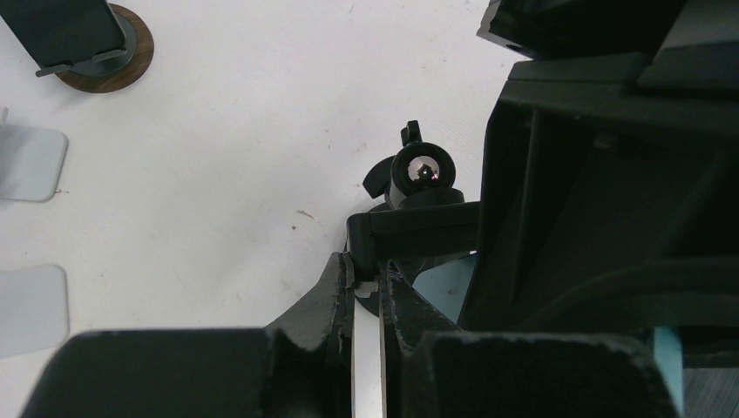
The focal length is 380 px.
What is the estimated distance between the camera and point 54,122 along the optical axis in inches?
13.41

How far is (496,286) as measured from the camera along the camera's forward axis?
0.337ft

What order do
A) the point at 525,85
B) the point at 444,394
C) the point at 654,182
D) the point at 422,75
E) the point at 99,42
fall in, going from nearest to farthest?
1. the point at 444,394
2. the point at 654,182
3. the point at 525,85
4. the point at 99,42
5. the point at 422,75

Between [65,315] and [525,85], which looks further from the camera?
[65,315]

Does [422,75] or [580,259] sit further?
[422,75]

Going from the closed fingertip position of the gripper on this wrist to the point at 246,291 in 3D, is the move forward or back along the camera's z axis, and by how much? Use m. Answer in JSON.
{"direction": "forward", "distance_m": 0.183}

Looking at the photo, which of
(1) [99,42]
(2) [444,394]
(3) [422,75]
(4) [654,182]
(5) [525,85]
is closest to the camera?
(2) [444,394]

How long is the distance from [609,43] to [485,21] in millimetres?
27

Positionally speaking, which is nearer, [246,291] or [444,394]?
[444,394]

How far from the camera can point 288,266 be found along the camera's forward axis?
34.2 cm

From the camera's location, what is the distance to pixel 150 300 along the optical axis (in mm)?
321

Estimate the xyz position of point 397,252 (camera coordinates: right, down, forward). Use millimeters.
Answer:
(10, 17, 158)

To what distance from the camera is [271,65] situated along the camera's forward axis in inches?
14.91

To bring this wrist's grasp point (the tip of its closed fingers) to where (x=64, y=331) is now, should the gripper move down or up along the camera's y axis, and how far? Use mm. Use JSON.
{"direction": "down", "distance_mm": 80}

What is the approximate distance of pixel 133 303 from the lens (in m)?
0.319

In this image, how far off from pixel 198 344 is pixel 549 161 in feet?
0.248

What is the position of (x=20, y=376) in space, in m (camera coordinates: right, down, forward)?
(-0.282, 0.131, 0.298)

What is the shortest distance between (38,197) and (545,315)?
1.343 feet

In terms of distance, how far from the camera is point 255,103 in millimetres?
369

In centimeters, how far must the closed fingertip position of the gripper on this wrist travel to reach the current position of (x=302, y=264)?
20.6

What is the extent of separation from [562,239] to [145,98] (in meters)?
0.393

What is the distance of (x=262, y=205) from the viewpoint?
350 millimetres

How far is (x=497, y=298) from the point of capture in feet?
0.332

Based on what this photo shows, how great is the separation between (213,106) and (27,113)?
0.162m

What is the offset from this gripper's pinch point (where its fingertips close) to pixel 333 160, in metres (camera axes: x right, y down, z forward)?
(-0.038, -0.068, 0.217)

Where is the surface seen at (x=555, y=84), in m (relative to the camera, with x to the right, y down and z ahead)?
(0.037, -0.026, 0.077)

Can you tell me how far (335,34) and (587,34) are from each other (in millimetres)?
358
